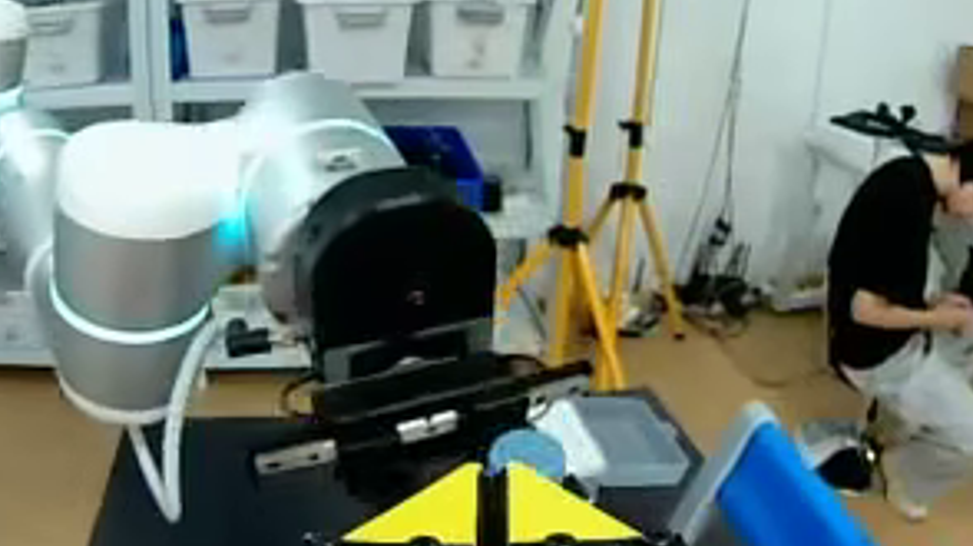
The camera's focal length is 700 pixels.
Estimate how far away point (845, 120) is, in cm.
229.1
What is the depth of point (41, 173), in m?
0.432
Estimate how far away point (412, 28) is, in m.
1.924
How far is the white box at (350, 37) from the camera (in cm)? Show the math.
Actual size ≈ 25.2 cm
Edges: (307, 36), (406, 40)
Size in pixels = √((406 - 307)² + (40 - 36)²) = 99 px
Depth = focal length · actual size / size in pixels = 700 · 25.2 / 99 = 178.2 cm
